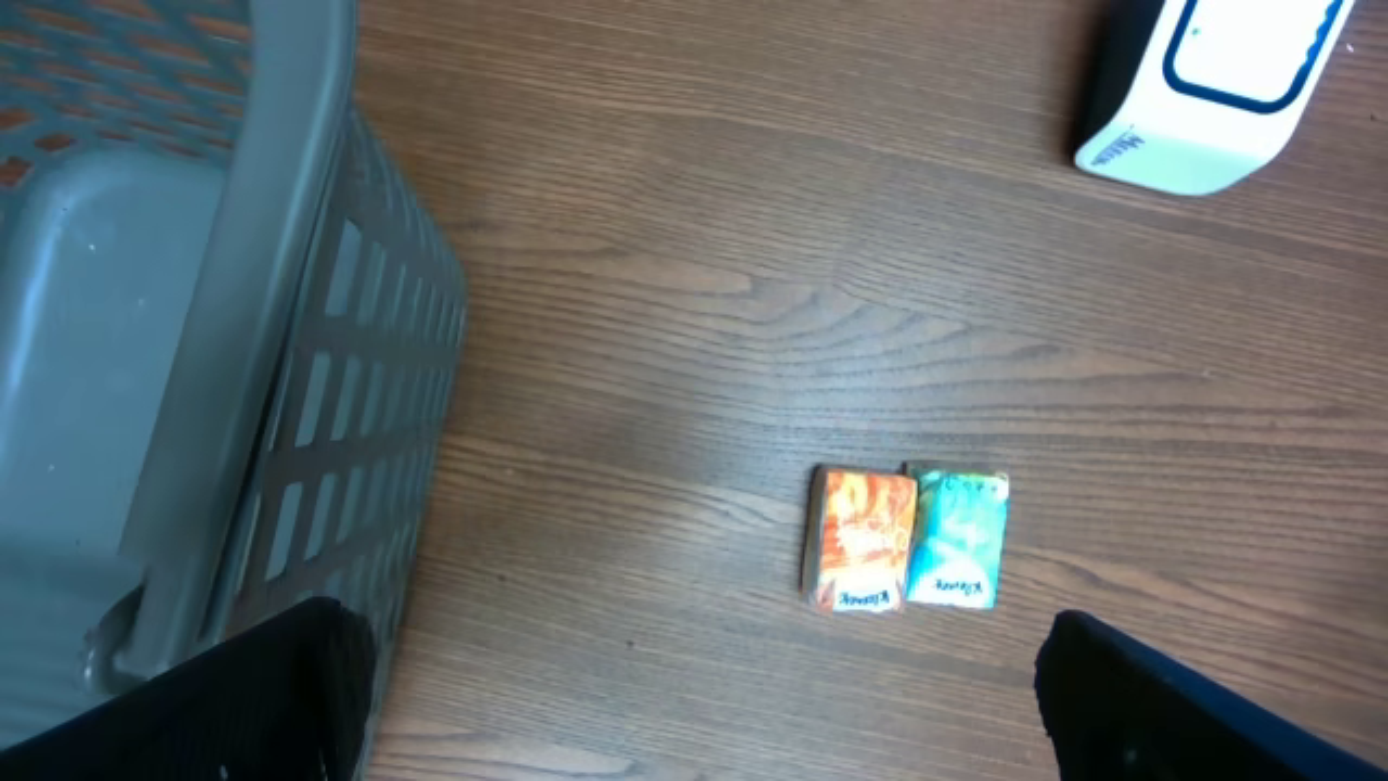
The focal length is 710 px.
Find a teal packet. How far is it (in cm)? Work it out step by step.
Position in the image: (961, 510)
Edge pixels: (950, 604), (959, 474)
Apparent size = √((959 − 950)² + (604 − 474)²) = 130 px
Real size ≈ 7.1 cm
Distance from the camera = focal length × real size ÷ apparent size = 710 × 7.1 ÷ 130 = 38.8 cm
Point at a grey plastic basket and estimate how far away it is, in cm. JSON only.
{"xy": [233, 274], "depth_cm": 11.5}
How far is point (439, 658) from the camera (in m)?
0.397
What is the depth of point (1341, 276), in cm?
42.3
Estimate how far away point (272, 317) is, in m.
0.118
